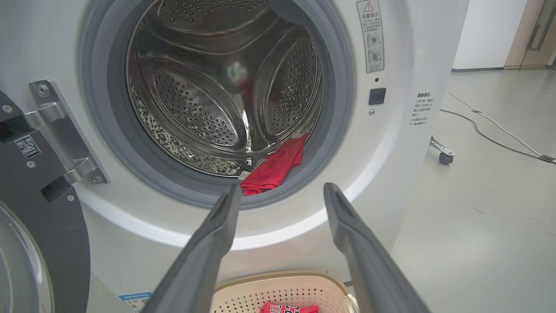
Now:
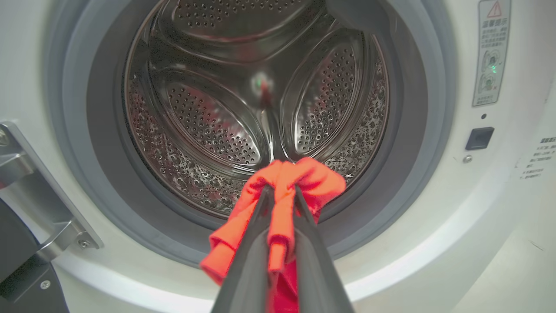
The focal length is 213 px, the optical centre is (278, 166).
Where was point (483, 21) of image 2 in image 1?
[361, 14]
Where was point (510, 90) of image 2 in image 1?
[387, 59]
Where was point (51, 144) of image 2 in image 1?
[79, 95]
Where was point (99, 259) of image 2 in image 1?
[106, 195]
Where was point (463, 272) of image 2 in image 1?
[390, 208]
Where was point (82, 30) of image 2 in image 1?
[111, 16]
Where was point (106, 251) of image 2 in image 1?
[112, 187]
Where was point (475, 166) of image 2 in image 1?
[378, 117]
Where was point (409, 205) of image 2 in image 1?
[338, 148]
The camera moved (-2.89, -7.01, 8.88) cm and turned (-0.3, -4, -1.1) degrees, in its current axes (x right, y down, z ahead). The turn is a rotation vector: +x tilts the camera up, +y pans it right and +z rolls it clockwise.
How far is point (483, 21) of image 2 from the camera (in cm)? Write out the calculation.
In image 1: (361, 14)
Lens distortion: too large to triangulate
Depth ~ 13.8 cm
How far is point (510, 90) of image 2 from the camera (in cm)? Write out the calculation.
In image 1: (387, 59)
Lens distortion: too large to triangulate
Depth ~ 15.7 cm
